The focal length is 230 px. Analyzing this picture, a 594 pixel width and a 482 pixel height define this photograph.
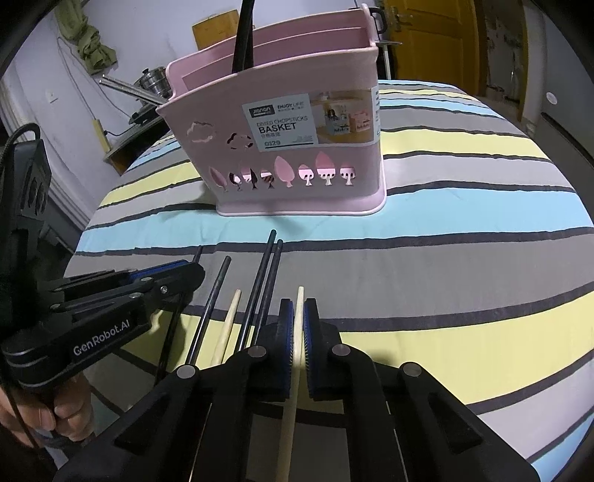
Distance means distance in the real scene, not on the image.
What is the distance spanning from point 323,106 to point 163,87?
1.397 metres

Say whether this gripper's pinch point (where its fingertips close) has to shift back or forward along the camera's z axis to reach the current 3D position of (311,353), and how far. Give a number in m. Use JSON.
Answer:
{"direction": "back", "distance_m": 0.052}

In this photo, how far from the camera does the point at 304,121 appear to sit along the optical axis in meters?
0.111

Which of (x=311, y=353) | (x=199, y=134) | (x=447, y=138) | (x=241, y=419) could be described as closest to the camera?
(x=241, y=419)

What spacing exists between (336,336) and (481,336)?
0.085m

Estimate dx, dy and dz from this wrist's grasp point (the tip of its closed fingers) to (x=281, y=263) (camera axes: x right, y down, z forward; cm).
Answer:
(-1.0, -2.7, 1.9)

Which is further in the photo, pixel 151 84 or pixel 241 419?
pixel 151 84

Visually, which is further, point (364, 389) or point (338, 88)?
point (338, 88)

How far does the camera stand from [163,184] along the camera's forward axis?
0.873ft

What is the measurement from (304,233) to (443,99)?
334 mm

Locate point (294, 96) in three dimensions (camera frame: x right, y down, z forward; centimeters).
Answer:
(0.0, -7.8, 9.8)

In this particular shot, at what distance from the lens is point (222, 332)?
129 mm

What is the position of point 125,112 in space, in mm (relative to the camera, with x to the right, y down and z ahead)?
(-1229, -985, 1079)

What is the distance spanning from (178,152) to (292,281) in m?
0.318

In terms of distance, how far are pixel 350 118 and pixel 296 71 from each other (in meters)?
0.038

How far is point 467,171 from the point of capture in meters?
0.149

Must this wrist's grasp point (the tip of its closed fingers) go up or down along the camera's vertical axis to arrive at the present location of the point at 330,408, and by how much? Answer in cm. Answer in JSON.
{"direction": "down", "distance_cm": 4.2}

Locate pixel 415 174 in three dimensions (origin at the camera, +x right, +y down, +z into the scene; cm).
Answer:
(9.9, -6.2, 16.3)

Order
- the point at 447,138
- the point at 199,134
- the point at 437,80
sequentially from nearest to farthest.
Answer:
the point at 199,134
the point at 447,138
the point at 437,80

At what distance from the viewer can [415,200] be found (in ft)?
0.486

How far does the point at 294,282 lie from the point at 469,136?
0.245 m

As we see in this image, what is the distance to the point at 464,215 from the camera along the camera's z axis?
12.8 centimetres

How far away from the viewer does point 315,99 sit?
98 mm

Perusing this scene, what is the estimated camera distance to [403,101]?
251 mm

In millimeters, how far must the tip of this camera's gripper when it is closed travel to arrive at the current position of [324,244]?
48

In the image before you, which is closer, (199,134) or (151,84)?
(199,134)

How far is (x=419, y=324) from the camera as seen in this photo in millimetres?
103
